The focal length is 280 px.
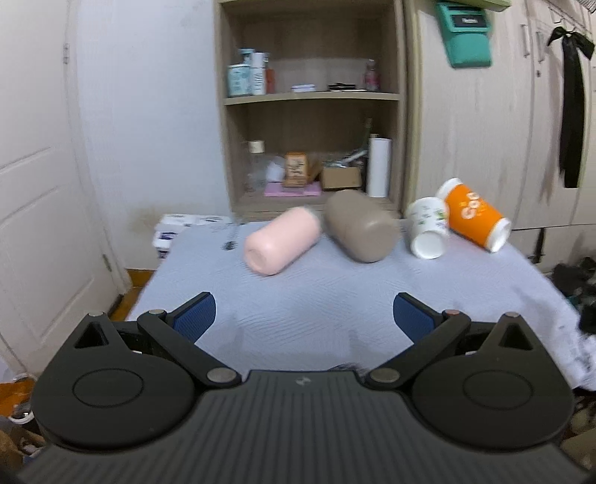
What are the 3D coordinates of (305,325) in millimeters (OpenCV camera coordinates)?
(4, 101, 279)

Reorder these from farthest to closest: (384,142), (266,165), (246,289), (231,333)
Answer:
(266,165), (384,142), (246,289), (231,333)

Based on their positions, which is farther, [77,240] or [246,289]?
[77,240]

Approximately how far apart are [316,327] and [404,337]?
0.093 m

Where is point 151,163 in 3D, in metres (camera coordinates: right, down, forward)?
(-0.675, -0.298, 1.097)

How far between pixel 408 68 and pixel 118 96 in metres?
1.166

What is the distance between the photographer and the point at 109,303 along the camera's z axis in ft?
3.971

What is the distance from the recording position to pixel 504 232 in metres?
0.373

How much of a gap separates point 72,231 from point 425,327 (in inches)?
56.29

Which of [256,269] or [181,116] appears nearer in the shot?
[256,269]

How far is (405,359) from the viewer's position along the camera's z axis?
6.5 centimetres

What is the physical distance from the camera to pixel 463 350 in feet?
0.269

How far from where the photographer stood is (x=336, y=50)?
807mm

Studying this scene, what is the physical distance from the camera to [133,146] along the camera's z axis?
1.054 m

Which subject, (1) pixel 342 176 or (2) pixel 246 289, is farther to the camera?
(1) pixel 342 176

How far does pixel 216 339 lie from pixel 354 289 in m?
0.171

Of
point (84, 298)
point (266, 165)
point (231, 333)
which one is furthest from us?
point (84, 298)

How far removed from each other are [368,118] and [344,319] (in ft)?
2.666

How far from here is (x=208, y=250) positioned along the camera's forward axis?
0.418m

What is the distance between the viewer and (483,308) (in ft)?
0.900

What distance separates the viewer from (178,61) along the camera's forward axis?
2.943 feet

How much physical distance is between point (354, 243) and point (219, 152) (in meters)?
0.887

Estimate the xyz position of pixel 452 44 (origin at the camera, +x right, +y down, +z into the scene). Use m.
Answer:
(0.359, -0.440, 0.480)
